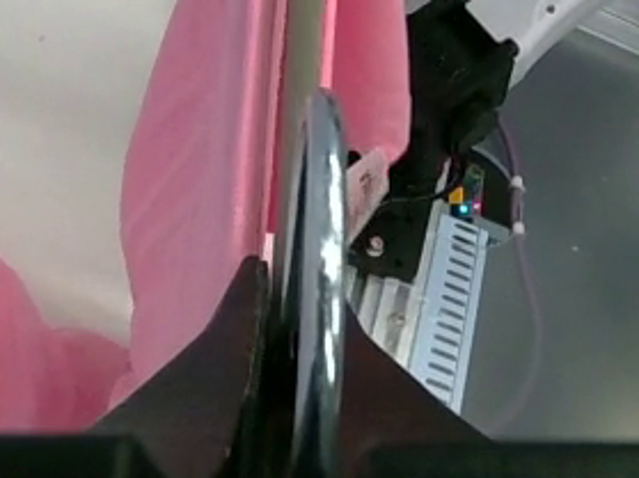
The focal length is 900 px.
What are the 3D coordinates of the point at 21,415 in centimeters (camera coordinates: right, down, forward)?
(-15.8, 9.3, 47.7)

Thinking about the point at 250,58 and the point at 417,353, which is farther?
the point at 417,353

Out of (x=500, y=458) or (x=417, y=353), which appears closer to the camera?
(x=500, y=458)

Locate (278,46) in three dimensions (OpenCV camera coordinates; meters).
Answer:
(-0.008, -0.036, 0.163)

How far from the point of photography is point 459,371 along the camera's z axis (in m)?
0.599

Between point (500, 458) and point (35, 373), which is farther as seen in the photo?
point (35, 373)

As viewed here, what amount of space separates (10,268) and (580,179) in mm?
449

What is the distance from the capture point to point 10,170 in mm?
572

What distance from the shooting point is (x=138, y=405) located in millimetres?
88

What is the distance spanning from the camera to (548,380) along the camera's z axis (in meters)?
0.618

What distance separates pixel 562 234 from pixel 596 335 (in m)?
0.084

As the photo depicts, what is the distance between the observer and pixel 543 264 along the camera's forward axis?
67.1 cm

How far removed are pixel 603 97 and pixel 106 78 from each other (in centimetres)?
43.8

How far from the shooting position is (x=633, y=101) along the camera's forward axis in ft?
2.647

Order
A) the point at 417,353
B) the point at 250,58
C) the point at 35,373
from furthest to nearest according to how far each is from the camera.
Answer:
the point at 417,353 > the point at 35,373 > the point at 250,58

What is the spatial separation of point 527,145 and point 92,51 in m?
0.354

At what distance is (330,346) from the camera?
97 millimetres

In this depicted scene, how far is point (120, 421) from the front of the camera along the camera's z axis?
84 millimetres

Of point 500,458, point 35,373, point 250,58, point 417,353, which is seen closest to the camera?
point 500,458

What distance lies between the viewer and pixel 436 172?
62.4cm

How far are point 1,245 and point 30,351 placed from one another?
82 millimetres

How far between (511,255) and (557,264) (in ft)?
0.123

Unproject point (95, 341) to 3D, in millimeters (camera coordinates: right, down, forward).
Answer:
(-130, 59, 520)
